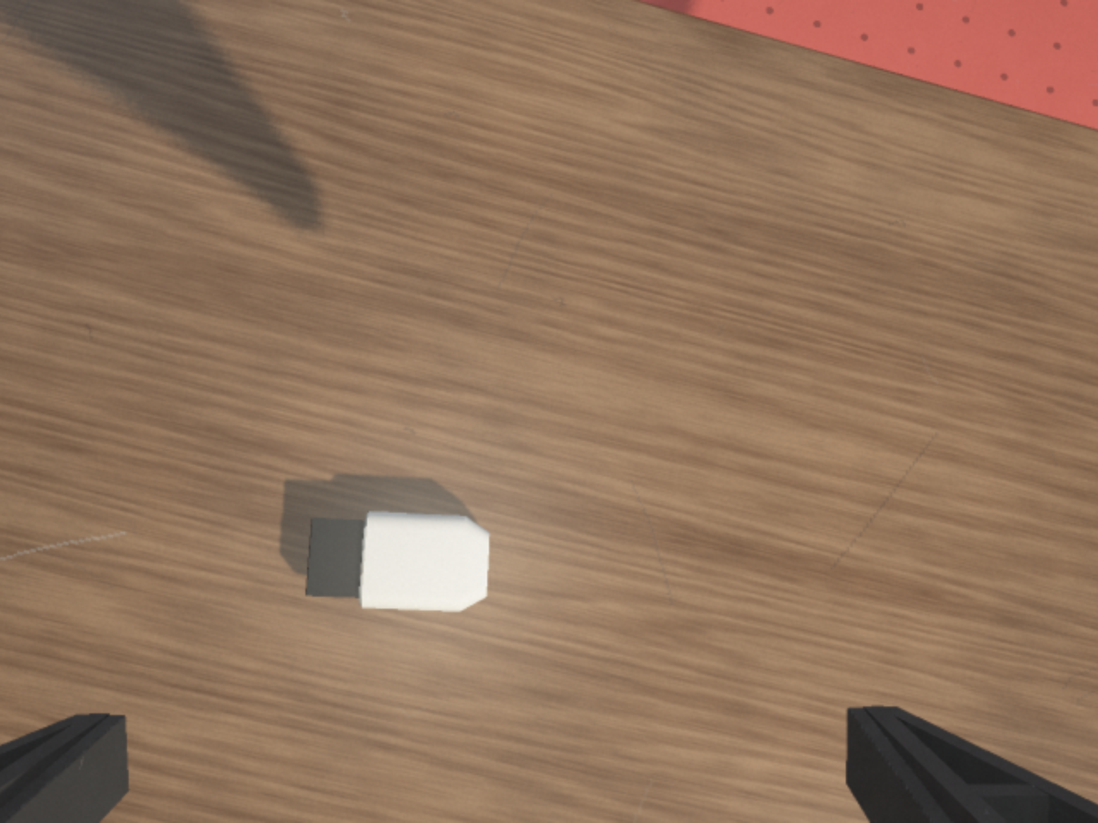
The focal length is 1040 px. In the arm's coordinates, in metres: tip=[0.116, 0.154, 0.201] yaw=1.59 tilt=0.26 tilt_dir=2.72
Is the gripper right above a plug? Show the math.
Plug: at (398, 561)
Spot straight below the gripper: (466, 663)
Gap right in the picture ~ -0.017 m
Gap up in the picture ~ 0.024 m
Picture right, in the arm's axes = (cos(yaw), sin(yaw)) = (cos(1.59), sin(1.59)) = (-0.019, 1.000)
Picture up, in the arm's axes = (-sin(yaw), cos(yaw)) = (-1.000, -0.019)
Move = gap right * picture right + gap up * picture up = -0.017 * (-0.019, 1.000) + 0.024 * (-1.000, -0.019) = (-0.024, -0.017) m
New position = tip + move = (0.116, 0.154) + (-0.024, -0.017) = (0.092, 0.137) m
Distance to move = sqrt((-0.024)**2 + (-0.017)**2) = 0.029 m
Lined up (within 0.02 m)? 0.029 >= 0.02, so no
